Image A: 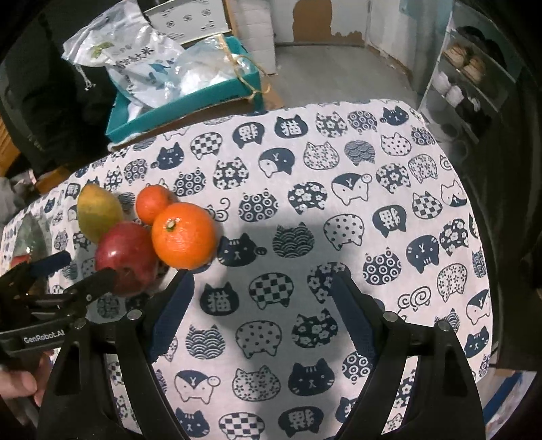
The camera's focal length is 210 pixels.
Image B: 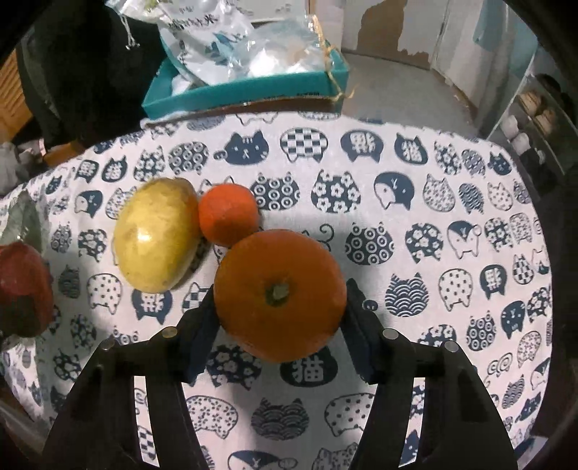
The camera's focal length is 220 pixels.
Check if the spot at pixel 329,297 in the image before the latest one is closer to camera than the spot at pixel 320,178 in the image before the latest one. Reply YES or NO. YES
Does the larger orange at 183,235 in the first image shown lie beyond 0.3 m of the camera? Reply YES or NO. NO
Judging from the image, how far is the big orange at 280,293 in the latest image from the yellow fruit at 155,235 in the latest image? 0.081 m
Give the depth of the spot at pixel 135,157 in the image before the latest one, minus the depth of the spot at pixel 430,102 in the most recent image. -0.579 m
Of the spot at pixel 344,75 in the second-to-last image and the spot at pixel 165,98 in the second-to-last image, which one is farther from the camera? the spot at pixel 344,75 in the second-to-last image
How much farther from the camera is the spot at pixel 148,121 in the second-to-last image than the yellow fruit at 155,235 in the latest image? 0.233 m
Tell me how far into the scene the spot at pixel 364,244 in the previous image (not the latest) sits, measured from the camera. 0.186 m
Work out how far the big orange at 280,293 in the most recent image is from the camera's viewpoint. 0.077 m
